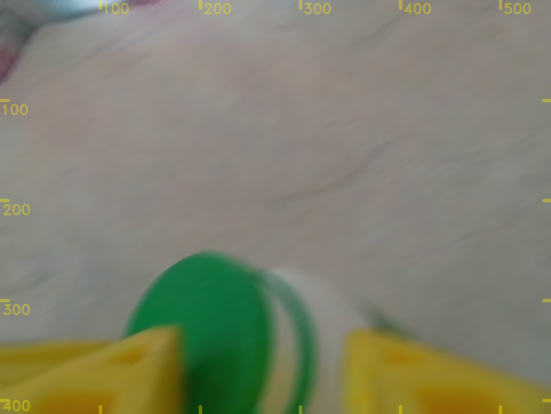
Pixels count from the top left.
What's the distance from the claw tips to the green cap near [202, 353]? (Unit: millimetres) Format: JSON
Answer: {"value_mm": 11}
